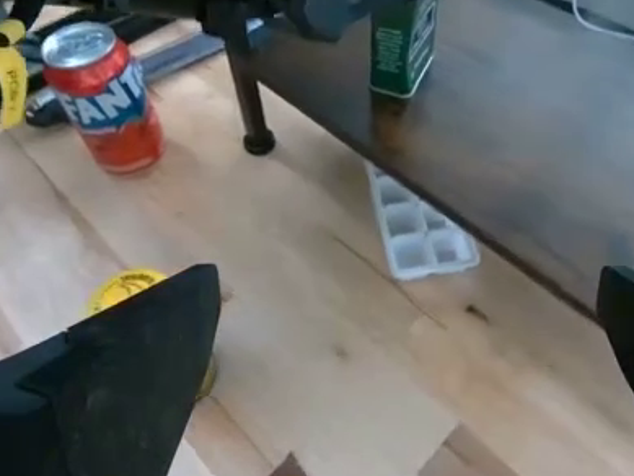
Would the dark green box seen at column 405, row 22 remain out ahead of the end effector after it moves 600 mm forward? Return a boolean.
False
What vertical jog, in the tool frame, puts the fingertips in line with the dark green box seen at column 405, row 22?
Up by 42 mm
